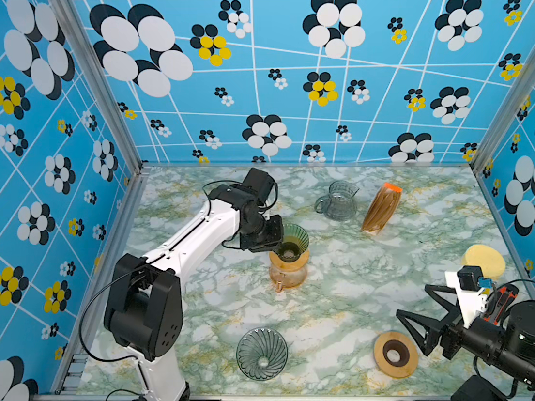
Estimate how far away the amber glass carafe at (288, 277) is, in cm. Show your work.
Real size ≈ 9.8 cm
Opposite edges: (270, 277), (306, 277)
Apparent size = 306 − 270 = 36 px
Focal length ≈ 360 px
Depth = focal length × real size ÷ apparent size = 360 × 9.8 ÷ 36 = 98.0 cm
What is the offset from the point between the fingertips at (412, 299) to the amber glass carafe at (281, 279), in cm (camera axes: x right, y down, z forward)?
-24.3, 3.5, 30.5
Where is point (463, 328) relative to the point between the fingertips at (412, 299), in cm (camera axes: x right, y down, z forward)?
4.8, 2.1, -8.8
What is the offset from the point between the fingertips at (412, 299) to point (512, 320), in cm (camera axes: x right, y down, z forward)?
7.2, -2.1, -17.2
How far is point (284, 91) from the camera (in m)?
1.052
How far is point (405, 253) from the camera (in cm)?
100.9
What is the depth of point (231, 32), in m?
0.918
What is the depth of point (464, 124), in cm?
113.8
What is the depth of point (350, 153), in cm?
124.6
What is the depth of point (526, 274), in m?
1.016
